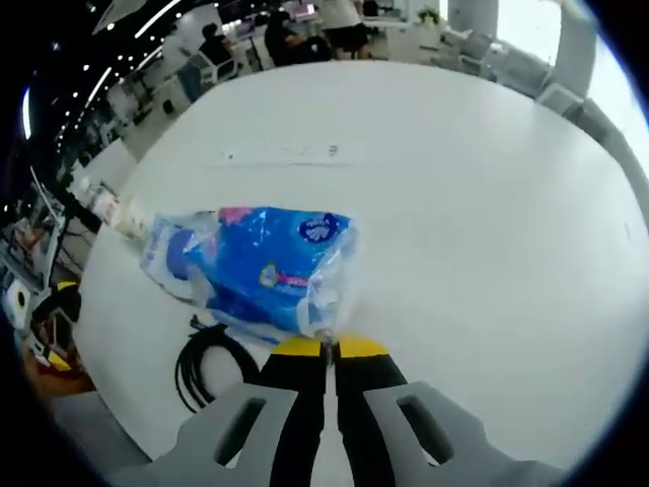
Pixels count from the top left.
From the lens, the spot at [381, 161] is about 29 cm away.
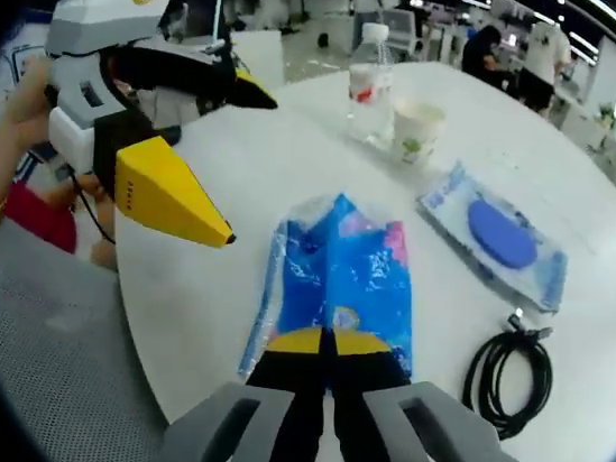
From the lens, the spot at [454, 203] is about 24 cm away.
